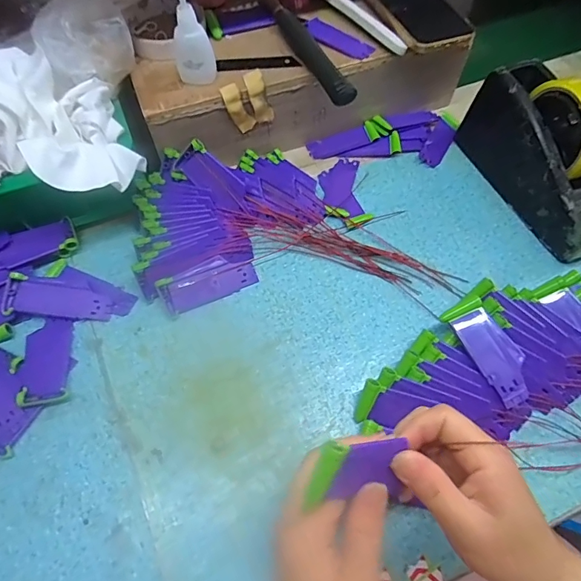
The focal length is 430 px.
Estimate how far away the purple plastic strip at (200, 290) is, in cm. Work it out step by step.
Endpoints: (163, 300), (253, 265)
Real size ~ 9.0 cm
Apparent size = sqrt((253 - 163)**2 + (300 - 265)**2) = 97 px
Distance = focal length * real size / apparent size = 430 * 9.0 / 97 = 39.9 cm
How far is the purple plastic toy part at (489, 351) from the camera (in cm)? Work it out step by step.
Endpoints: (467, 313), (525, 401)
Real size ~ 8.7 cm
Apparent size = sqrt((525 - 467)**2 + (401 - 313)**2) = 105 px
Distance = focal length * real size / apparent size = 430 * 8.7 / 105 = 35.6 cm
